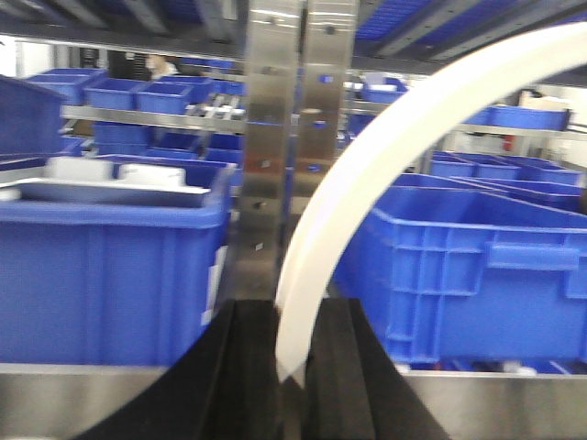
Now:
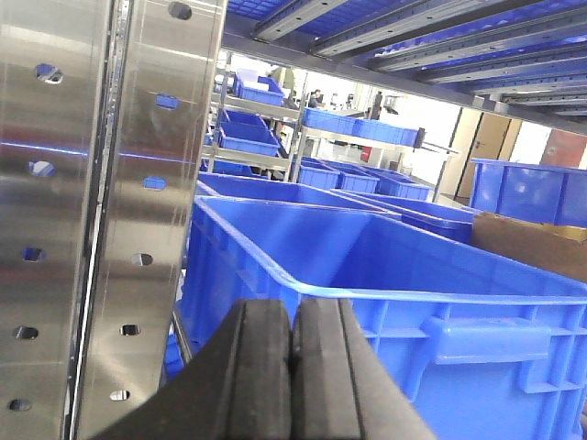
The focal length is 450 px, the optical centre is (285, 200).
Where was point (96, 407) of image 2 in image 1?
hidden
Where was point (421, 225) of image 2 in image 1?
[529, 199]
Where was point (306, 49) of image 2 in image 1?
[420, 58]
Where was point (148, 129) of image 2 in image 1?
[310, 138]
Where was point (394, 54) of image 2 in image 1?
hidden
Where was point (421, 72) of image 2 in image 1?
hidden
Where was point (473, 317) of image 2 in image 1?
[517, 241]
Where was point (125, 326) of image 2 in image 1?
hidden
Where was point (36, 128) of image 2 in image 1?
[262, 143]
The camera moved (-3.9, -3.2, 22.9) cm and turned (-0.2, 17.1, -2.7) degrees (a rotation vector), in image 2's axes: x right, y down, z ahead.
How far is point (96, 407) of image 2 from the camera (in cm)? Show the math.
Same point in image 1: hidden, so can't triangulate
Depth ≈ 28.6 cm
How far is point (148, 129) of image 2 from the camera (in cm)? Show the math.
Same point in image 1: (310, 138)
Lens distortion: small
Corrected for the turn = (310, 138) rotated by (0.2, -17.1, 2.7) degrees = (177, 133)
Disparity in x = 177 − 148 = 29 px
Pixels from centre = 177 − 285 = -108 px
Depth = (focal length × move right − pixels from centre × move ahead) ÷ disparity = (450 × (-3.9) − (-108) × 22.9) ÷ 29 = (-1755 − (-2473.2)) ÷ 29 = 718.2 ÷ 29 = 24.8 cm
